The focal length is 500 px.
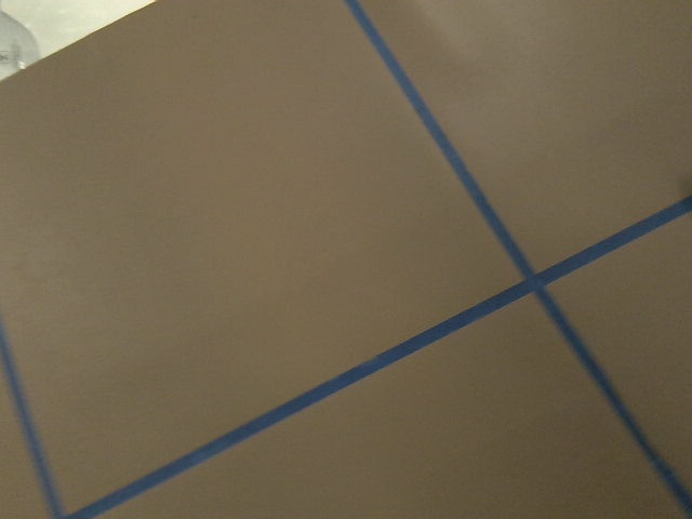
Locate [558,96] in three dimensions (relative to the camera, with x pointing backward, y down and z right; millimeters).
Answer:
(-393, -130, 166)

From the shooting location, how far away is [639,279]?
35.1cm

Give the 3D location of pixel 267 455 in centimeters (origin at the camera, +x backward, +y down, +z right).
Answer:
(-35.3, 13.6, -5.5)

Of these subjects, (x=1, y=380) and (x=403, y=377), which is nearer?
(x=403, y=377)

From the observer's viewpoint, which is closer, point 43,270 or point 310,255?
point 310,255

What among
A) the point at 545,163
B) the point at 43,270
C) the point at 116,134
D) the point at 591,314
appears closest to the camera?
the point at 591,314

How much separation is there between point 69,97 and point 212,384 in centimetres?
29.8

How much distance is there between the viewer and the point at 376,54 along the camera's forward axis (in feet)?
1.408

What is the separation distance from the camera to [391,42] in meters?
0.431

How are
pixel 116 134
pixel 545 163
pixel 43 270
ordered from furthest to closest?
pixel 116 134
pixel 43 270
pixel 545 163

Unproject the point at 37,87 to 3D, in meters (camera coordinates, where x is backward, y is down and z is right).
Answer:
(-0.464, -0.163, -0.287)

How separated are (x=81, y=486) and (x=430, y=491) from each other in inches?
9.86

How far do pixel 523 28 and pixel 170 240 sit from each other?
13.24 inches

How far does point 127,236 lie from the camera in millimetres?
413

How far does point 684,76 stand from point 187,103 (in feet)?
1.329

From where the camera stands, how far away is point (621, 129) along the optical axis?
0.381 m

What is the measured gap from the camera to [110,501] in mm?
358

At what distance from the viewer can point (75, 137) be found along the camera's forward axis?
445mm

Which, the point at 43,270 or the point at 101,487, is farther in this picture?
the point at 43,270

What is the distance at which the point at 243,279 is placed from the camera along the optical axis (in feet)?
1.280

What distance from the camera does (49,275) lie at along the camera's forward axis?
412 mm

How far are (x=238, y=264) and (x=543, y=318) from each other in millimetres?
230

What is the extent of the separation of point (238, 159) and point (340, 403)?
21.4cm
